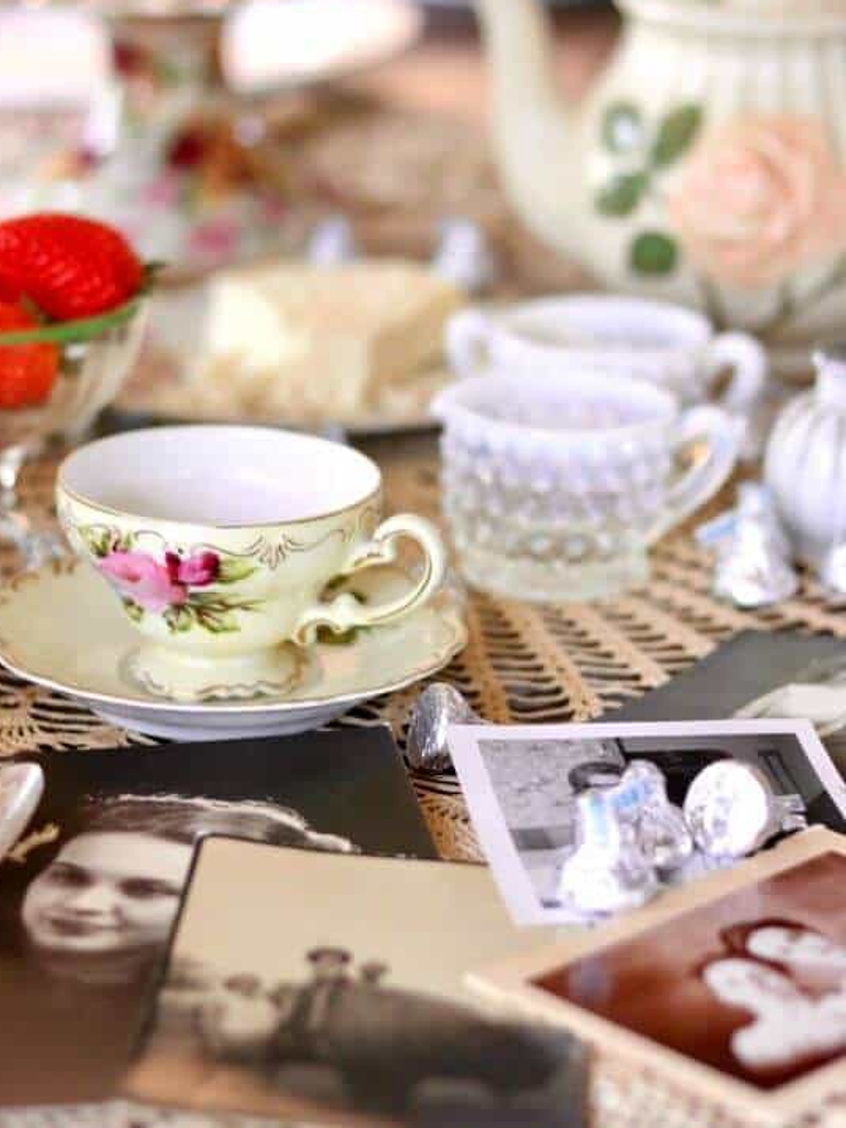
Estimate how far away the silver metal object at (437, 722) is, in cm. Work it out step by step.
Opposite edges: (458, 690), (412, 768)
True size: about 2.7 cm
Size in pixels = sqrt((458 - 412)^2 + (768 - 690)^2) = 91 px
Focal length: about 3460 px
Distance from the camera = focal length * true size / size in pixels = 3460 * 2.7 / 91 = 102.7 cm
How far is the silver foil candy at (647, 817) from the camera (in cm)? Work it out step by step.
Opposite edges: (625, 767), (677, 870)
True size: about 3.2 cm
Size in pixels = sqrt((677 - 625)^2 + (870 - 767)^2) = 115 px
Distance from the camera = focal length * true size / size in pixels = 3460 * 3.2 / 115 = 96.3 cm
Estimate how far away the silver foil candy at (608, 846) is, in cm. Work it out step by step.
Opposite edges: (608, 787), (608, 918)
True size: about 3.6 cm
Size in pixels = 918 - 787 = 131 px
Distance from the camera = focal length * true size / size in pixels = 3460 * 3.6 / 131 = 95.1 cm
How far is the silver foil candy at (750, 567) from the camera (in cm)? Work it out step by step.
Opposite edges: (751, 515), (751, 610)
True size: about 3.2 cm
Size in pixels = 610 - 515 = 95 px
Distance from the camera = focal length * true size / size in pixels = 3460 * 3.2 / 95 = 116.5 cm
